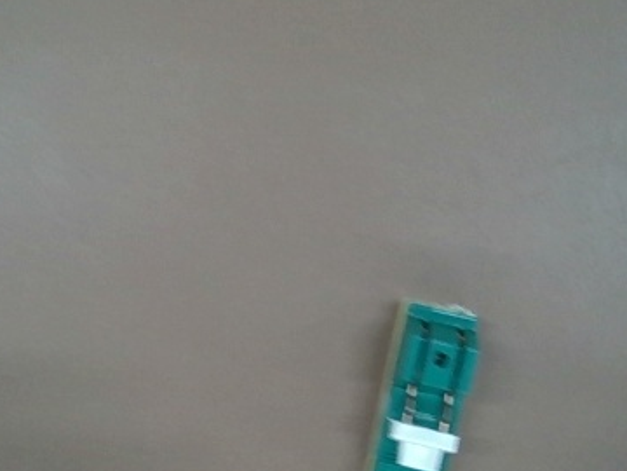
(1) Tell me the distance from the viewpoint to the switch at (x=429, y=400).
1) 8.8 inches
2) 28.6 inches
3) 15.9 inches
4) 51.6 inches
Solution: 3
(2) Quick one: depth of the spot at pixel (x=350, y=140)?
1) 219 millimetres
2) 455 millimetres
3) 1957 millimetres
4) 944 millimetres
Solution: 2
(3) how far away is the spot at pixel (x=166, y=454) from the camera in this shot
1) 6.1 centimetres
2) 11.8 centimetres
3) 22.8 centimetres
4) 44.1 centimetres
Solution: 4
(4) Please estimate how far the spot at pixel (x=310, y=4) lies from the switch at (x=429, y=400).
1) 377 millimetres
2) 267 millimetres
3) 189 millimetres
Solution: 2
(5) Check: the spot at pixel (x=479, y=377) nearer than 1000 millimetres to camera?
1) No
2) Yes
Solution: 2
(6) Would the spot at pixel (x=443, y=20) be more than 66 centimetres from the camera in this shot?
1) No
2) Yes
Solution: 1
